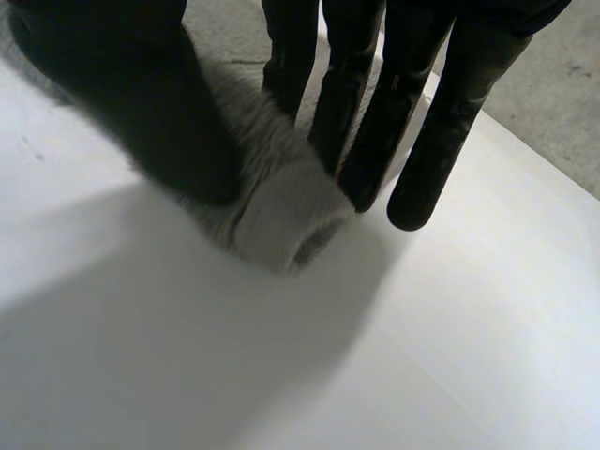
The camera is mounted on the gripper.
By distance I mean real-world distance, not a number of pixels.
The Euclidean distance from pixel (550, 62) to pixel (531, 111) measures 6.6 centimeters.
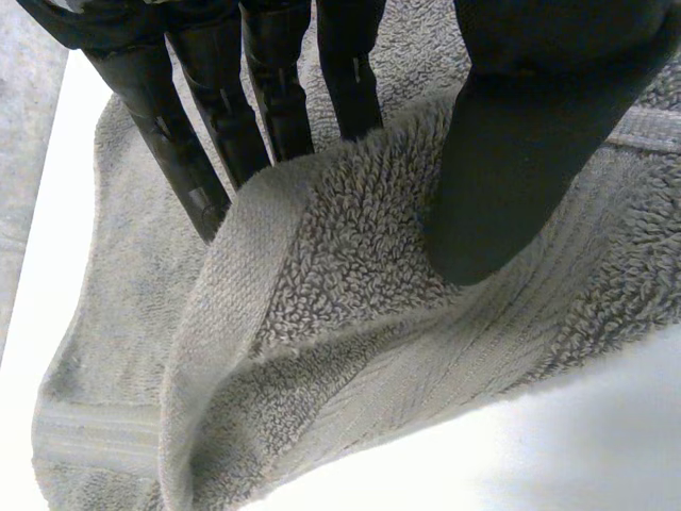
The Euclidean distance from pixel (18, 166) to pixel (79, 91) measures 13.2 centimeters.
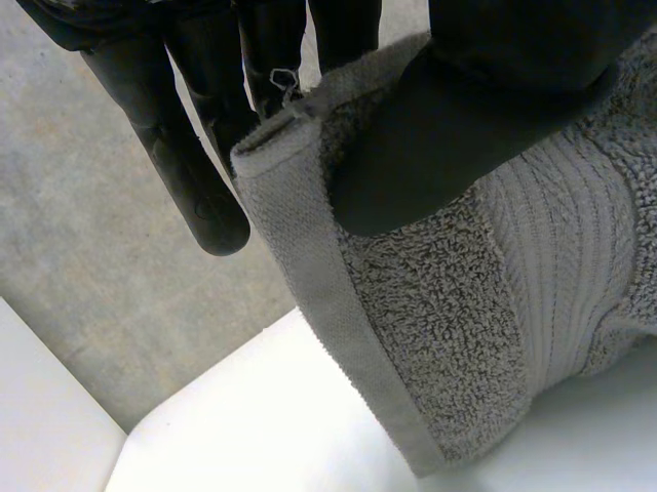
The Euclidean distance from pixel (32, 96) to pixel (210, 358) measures 43.7 centimeters.
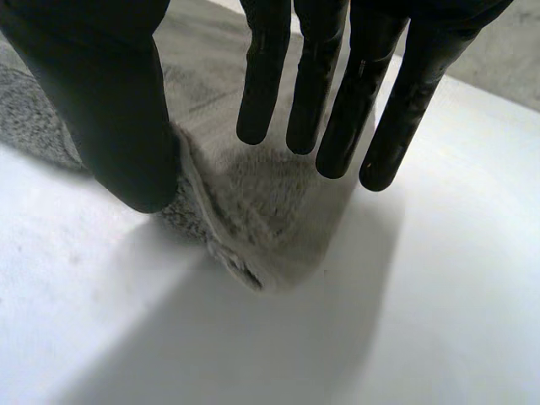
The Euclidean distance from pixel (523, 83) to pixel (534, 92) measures 2.1 centimeters.
